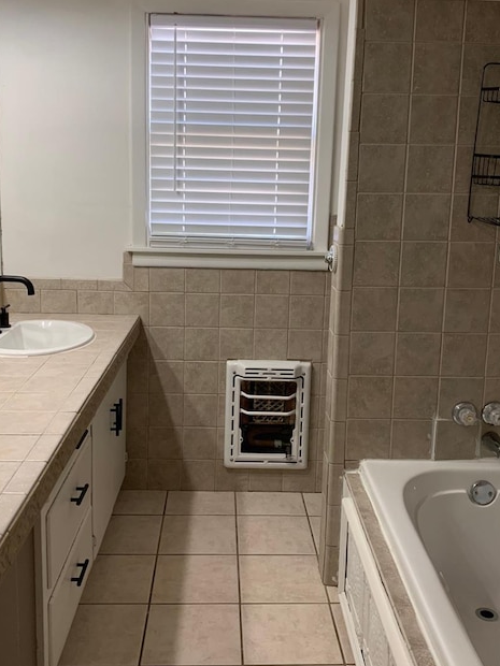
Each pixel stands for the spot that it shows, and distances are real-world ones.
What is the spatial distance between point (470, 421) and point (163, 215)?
155 cm

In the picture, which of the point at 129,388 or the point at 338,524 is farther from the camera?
the point at 129,388

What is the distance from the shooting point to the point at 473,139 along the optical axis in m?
2.30

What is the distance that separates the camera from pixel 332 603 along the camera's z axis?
2.57 meters

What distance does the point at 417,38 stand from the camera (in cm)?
222

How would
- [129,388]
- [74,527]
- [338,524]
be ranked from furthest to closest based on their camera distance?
[129,388] > [338,524] > [74,527]

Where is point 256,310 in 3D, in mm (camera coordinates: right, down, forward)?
(29, -101, 3165)

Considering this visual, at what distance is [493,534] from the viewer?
2405mm

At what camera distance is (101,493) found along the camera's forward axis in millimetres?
2659

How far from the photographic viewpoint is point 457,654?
1.55m

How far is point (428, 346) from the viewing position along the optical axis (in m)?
2.45

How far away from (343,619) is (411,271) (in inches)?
48.4

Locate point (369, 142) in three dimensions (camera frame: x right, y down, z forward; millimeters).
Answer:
(396, -633, 2292)

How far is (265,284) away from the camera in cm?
314

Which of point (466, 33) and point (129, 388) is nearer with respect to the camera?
point (466, 33)

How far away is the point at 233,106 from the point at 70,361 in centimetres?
131

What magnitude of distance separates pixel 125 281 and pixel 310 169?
0.96m

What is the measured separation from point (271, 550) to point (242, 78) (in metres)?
1.97

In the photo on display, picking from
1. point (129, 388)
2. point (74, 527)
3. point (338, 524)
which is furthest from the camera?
point (129, 388)

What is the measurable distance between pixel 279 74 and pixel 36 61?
3.38 feet

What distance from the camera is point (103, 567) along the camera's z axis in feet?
8.96

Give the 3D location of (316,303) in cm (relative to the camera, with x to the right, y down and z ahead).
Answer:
(30, -14, 317)

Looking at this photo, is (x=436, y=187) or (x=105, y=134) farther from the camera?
(x=105, y=134)
